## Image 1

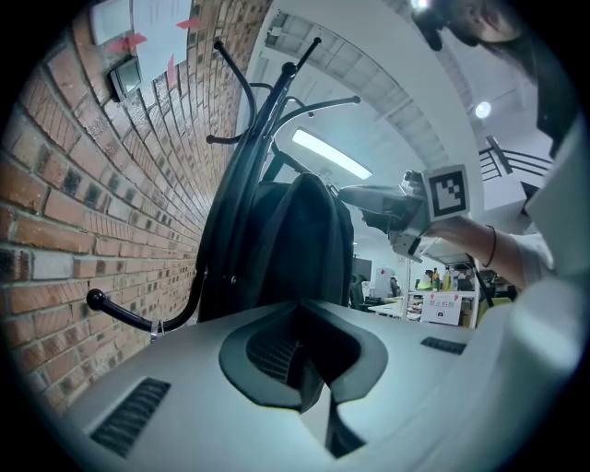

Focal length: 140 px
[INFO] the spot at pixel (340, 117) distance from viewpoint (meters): 1.33
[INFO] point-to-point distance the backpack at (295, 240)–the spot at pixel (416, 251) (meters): 0.20
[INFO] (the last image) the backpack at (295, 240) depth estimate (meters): 0.17
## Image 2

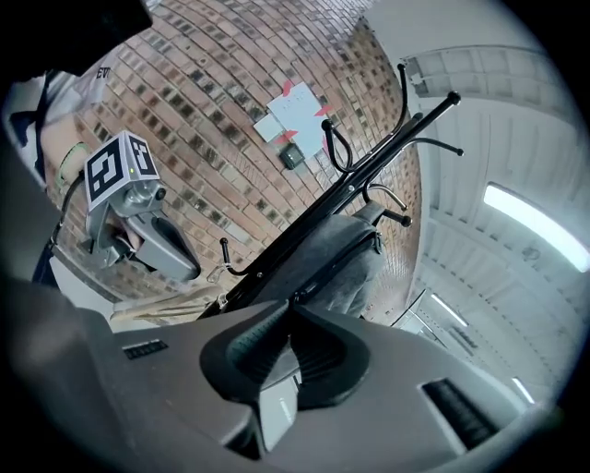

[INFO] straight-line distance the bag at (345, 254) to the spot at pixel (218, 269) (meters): 0.30
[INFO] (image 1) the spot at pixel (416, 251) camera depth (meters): 0.19
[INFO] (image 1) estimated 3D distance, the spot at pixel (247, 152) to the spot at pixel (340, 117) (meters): 1.81
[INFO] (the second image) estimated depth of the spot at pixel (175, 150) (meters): 0.38
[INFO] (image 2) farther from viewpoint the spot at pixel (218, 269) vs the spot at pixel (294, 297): spot at pixel (218, 269)
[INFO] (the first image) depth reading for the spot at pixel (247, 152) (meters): 0.20
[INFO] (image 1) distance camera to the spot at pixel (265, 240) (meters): 0.18
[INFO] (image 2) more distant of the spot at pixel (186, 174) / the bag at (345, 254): spot at pixel (186, 174)
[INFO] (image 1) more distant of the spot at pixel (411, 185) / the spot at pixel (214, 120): spot at pixel (214, 120)
